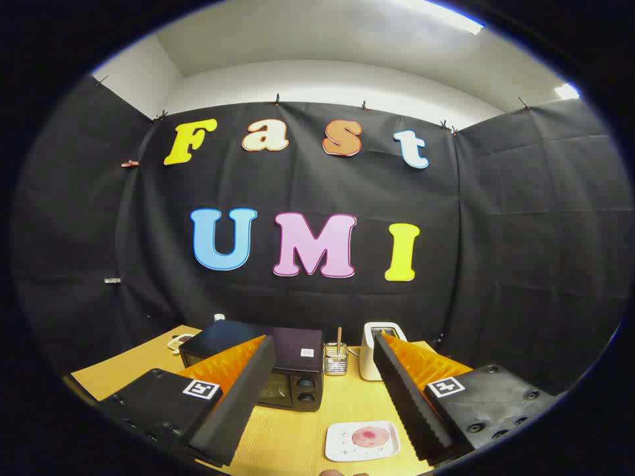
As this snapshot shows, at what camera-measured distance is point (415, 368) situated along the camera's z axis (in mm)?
80

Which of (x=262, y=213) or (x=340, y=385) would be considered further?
(x=262, y=213)

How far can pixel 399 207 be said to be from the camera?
95.3cm

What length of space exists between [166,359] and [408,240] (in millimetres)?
1141

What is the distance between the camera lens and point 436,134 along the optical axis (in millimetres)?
1009

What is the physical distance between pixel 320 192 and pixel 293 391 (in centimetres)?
84.1

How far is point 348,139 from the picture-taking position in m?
0.967

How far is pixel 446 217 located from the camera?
965mm

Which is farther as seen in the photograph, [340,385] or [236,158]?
[236,158]

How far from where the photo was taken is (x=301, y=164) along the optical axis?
0.938 m

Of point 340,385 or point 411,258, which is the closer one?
point 340,385

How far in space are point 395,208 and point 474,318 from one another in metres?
0.751

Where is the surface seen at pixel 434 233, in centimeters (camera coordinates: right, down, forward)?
(56.8, -2.9, 95.2)

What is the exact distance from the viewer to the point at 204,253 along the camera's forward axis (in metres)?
0.886

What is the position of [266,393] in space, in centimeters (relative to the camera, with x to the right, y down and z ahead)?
(-11.3, 37.3, 33.5)

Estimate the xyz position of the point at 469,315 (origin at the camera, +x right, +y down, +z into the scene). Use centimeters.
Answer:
(75.7, 43.8, 81.8)

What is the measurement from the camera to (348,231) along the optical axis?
3.054 ft

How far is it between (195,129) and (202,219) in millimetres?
617

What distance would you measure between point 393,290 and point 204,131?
1.341 meters

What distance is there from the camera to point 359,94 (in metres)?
1.003

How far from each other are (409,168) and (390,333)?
875 millimetres
